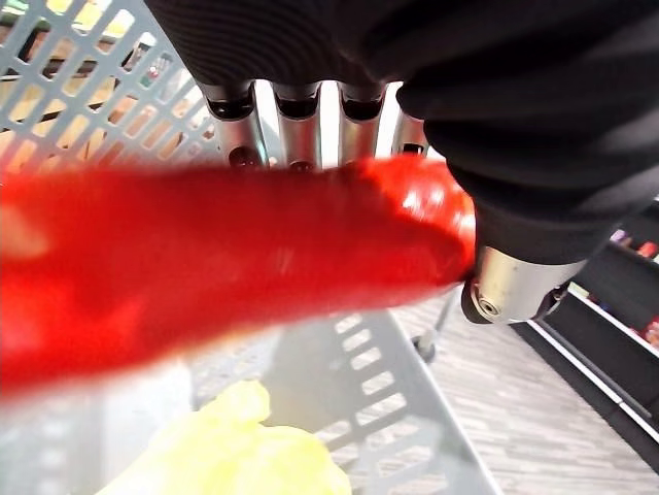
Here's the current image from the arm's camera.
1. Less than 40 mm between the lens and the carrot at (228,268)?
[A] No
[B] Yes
[A] No
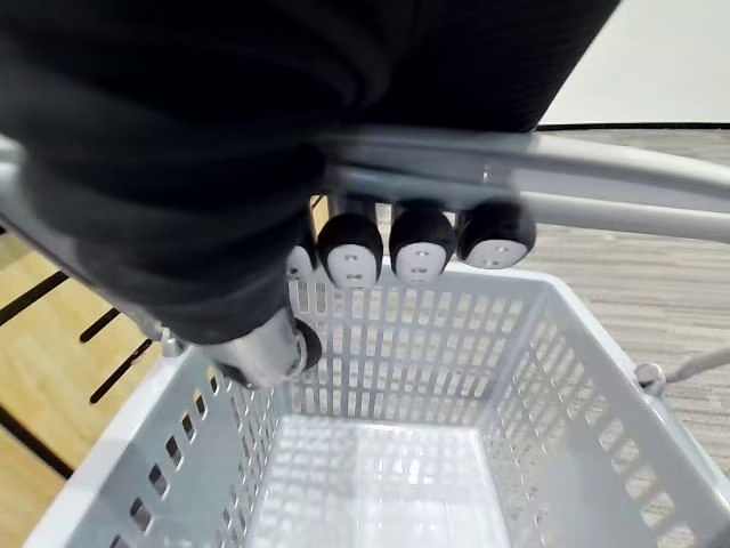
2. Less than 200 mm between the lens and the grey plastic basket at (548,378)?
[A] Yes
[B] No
[B] No
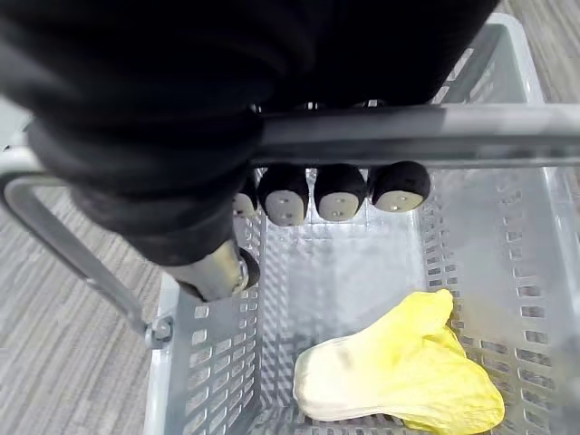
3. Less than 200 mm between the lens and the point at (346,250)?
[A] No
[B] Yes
[A] No
